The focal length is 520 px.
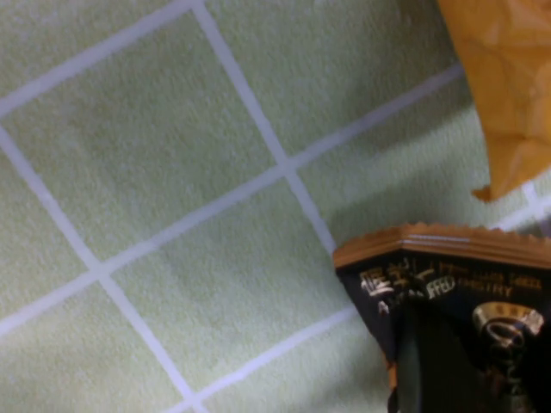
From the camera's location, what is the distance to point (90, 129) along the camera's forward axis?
12.2 cm

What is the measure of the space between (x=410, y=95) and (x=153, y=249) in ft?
0.244

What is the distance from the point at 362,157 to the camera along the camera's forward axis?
5.16 inches

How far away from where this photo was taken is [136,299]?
0.437 feet

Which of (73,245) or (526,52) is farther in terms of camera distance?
(73,245)

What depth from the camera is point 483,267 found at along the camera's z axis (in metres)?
0.106

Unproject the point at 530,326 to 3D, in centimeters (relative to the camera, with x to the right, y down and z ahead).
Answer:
(5.1, 2.2, 10.4)

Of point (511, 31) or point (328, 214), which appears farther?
point (328, 214)

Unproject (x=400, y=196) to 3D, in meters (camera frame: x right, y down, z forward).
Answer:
(0.033, -0.004, 0.135)

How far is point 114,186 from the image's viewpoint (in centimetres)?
12.6

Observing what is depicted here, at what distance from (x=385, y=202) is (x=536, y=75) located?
4.6cm

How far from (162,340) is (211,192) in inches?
1.64

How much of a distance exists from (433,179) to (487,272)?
36mm

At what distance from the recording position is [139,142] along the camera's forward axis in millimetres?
124

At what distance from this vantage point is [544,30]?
0.331 ft

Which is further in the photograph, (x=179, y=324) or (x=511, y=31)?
(x=179, y=324)

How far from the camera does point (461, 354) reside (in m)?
0.089

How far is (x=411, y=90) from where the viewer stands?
0.128 m

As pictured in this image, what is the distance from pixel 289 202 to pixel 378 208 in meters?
0.023

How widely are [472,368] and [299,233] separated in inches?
2.32

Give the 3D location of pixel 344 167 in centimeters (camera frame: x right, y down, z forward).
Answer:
(1.8, -1.2, 13.1)
